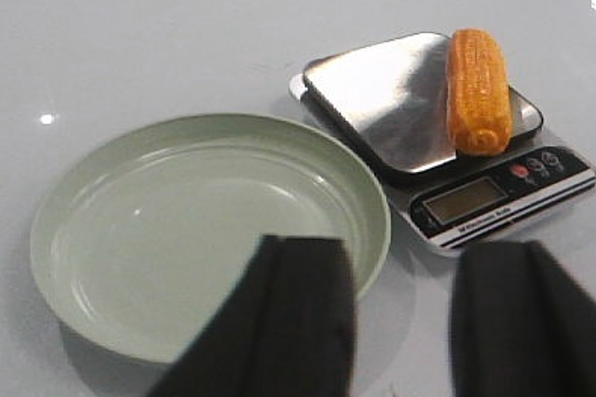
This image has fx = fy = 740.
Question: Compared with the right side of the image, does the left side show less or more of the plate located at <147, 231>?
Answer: more

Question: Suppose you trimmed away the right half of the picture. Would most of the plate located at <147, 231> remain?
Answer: yes

